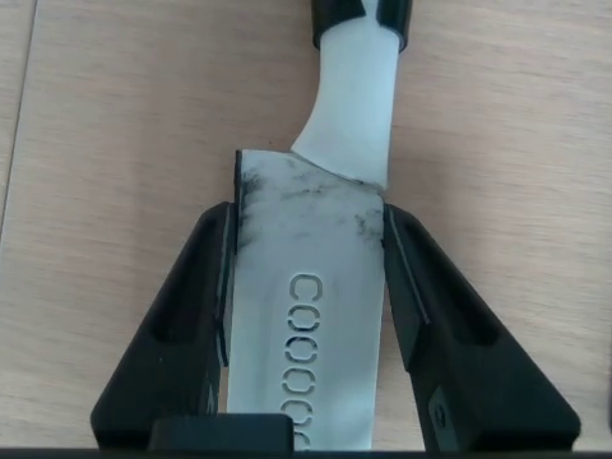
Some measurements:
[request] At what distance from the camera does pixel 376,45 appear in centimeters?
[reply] Around 13.1 centimeters.
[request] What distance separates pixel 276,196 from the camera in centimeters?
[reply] Around 12.4 centimeters.
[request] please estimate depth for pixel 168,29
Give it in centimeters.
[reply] Around 14.4 centimeters.
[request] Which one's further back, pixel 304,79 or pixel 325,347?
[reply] Pixel 304,79.
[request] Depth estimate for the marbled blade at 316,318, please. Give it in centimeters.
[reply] Around 12.2 centimeters.
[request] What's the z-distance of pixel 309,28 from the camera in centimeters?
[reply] Around 14.8 centimeters.
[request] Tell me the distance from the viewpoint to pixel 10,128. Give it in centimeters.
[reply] Around 13.6 centimeters.
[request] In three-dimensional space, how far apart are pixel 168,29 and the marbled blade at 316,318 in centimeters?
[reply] Around 11.2 centimeters.
